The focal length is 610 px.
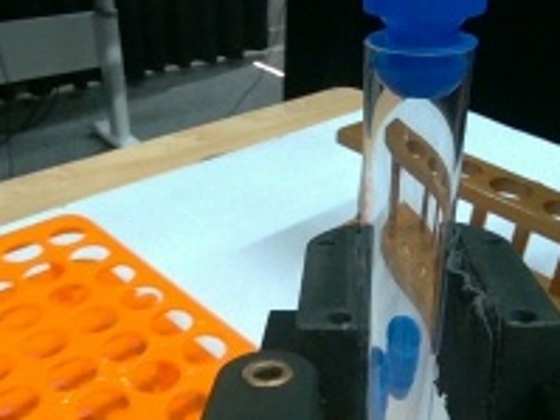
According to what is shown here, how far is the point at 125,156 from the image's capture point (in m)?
0.56

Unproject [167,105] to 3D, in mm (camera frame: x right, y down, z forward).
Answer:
(-399, -373, 2308)

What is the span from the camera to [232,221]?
16.99 inches

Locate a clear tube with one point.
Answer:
(412, 269)

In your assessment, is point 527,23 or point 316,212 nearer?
point 316,212

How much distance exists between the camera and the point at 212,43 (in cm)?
263.3

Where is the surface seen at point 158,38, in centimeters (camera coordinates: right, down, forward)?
(-45.4, -65.3, 246.0)

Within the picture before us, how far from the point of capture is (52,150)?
195.0cm

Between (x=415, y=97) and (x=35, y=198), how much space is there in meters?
0.47

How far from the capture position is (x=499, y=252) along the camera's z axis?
0.09 m

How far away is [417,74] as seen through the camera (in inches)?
2.64

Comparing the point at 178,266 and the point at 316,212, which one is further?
the point at 316,212

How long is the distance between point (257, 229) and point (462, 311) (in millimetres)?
342

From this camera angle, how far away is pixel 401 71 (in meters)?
0.07

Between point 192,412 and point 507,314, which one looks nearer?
point 507,314

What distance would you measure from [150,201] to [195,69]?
2297mm

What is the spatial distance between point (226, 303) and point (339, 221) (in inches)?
4.67

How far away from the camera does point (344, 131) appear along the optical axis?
0.36 m
